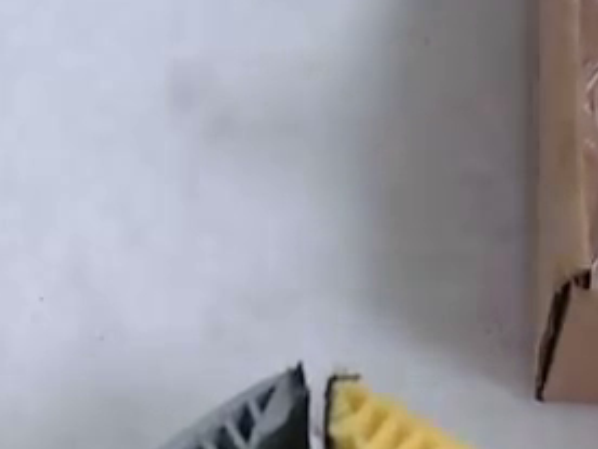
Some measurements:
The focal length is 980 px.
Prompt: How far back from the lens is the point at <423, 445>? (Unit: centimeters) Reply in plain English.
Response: The point at <423, 445> sits 12.4 cm from the camera.

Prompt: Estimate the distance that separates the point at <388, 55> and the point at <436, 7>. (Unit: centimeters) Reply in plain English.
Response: The 3D distance between the point at <388, 55> and the point at <436, 7> comes to 1.6 cm.

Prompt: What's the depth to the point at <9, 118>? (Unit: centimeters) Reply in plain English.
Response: In camera coordinates, the point at <9, 118> has a depth of 19.8 cm.

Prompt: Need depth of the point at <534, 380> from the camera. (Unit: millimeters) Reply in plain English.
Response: Looking through the camera, the point at <534, 380> is about 170 mm away.

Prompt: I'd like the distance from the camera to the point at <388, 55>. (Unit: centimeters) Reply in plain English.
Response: Looking through the camera, the point at <388, 55> is about 20.0 cm away.

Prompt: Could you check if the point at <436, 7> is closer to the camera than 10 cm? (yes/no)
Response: No

